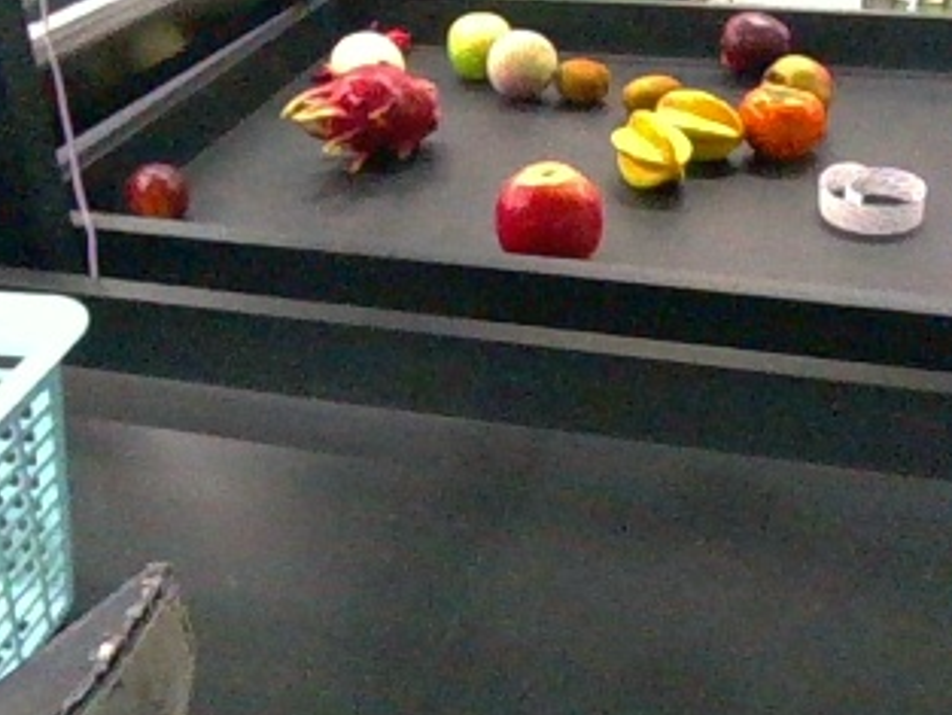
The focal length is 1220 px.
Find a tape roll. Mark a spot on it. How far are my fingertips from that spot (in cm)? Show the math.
Where the fingertips would meet: at (657, 594), depth ≈ 10.0 cm
Tape roll: at (859, 199), depth ≈ 114.5 cm
Forward = object depth − fingertip depth = 114.5 − 10.0 = 104.5 cm
Right of the fingertips ≈ 27.3 cm
Down from the fingertips ≈ -13.9 cm
Total distance = √(forward² + right² + down²) = √(104.5² + 27.3² + (-13.9)²) = 108.9 cm
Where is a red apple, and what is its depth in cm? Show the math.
Location: (548, 214)
Opposite edges: (497, 209), (603, 209)
Span in pixels = 603 − 497 = 106 px
Actual span ≈ 9.4 cm
Depth = focal length × actual span / span in pixels = 1220 × 9.4 / 106 = 108.2 cm
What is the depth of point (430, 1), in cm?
163.3
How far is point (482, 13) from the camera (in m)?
1.545
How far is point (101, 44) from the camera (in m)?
1.265
